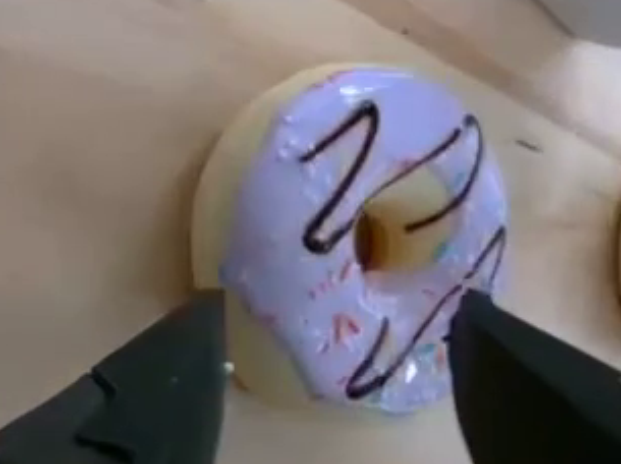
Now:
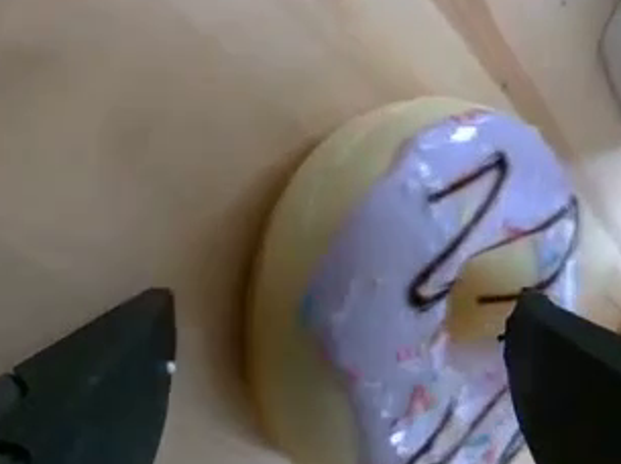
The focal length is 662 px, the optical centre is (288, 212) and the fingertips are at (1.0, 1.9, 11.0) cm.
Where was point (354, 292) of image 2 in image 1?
[255, 251]
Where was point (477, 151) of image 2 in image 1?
[343, 107]
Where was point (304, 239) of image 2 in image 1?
[212, 220]
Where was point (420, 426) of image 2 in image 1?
[354, 346]
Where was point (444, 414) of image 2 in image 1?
[379, 332]
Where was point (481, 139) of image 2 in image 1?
[347, 95]
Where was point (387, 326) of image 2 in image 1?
[294, 272]
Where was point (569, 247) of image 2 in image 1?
[475, 162]
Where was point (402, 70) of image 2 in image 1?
[292, 48]
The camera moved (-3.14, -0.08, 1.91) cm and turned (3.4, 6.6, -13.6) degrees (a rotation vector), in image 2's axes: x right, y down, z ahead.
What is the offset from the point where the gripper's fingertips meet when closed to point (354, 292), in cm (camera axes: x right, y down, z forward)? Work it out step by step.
Match in image 1: (255, 251)
Lens distortion: small
Corrected for the turn = (255, 251) rotated by (-3.4, -6.6, 13.6) degrees = (165, 273)
Shift in x = 165 − 354 = -189 px
Pixels from centre = 165 − 288 = -123 px
Depth = (focal length × move right − pixels from centre × move ahead) ÷ shift = (662 × (-3.14) − (-123) × 1.91) ÷ (-189) = (-2078.68 − (-234.93)) ÷ (-189) = -1843.75 ÷ (-189) = 9.8 cm
Right of the camera = (x − centre x) × depth ÷ focal length = (354 − 288) × 9.8 ÷ 662 = 1.0 cm
Down from the camera = (y − centre y) × depth ÷ focal length = (292 − 212) × 9.8 ÷ 662 = 1.2 cm
Offset = (right, down, depth) − fingertips = (1.0, 1.2, 9.8) − (1.0, 1.9, 11.0) = (0.0, -0.7, -1.2) cm
Is that point where the fingertips would close? maybe
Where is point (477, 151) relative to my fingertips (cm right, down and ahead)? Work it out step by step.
Match in image 1: (343, 107)
Lens distortion: small
Corrected for the turn = (343, 107) rotated by (-3.4, -6.6, 13.6) degrees = (285, 154)
Shift in x = 285 − 477 = -192 px
Pixels from centre = 285 − 288 = -3 px
Depth = (focal length × move right − pixels from centre × move ahead) ÷ shift = (662 × (-3.14) − (-3) × 1.91) ÷ (-192) = (-2078.68 − (-5.73)) ÷ (-192) = -2072.95 ÷ (-192) = 10.8 cm
Right of the camera = (x − centre x) × depth ÷ focal length = (477 − 288) × 10.8 ÷ 662 = 3.1 cm
Down from the camera = (y − centre y) × depth ÷ focal length = (151 − 212) × 10.8 ÷ 662 = -1.0 cm
Offset = (right, down, depth) − fingertips = (3.1, -1.0, 10.8) − (1.0, 1.9, 11.0) = (2.1, -2.9, -0.2) cm
Is that point where the fingertips would close? no
